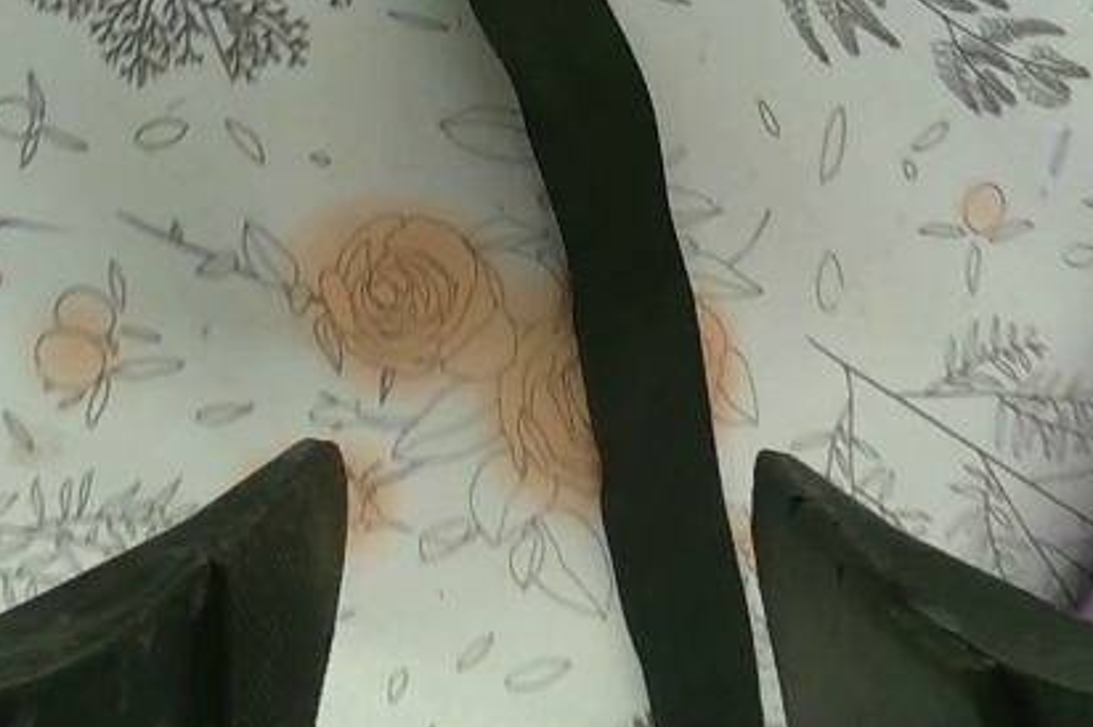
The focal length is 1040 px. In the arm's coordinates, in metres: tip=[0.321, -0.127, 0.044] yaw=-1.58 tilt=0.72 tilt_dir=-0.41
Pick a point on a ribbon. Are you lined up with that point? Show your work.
Ribbon: pixel (600, 229)
Spot straight below the gripper: (487, 408)
Gap right in the image ≈ 0.019 m
Gap up in the image ≈ 0.030 m
Image right, in the arm's axes = (cos(yaw), sin(yaw)) = (cos(-1.58), sin(-1.58)) = (-0.009, -1.000)
Image up, in the arm's axes = (-sin(yaw), cos(yaw)) = (1.000, -0.009)
Move = gap right × image right + gap up × image up = 0.019 × (-0.009, -1.000) + 0.030 × (1.000, -0.009) = (0.030, -0.019) m
Goal = tip + move = (0.321, -0.127) + (0.030, -0.019) = (0.351, -0.146) m
Length of the move = √(0.030² + (-0.019)²) = 0.036 m
Lined up (within 0.02 m)? 0.036 ≥ 0.02, so no
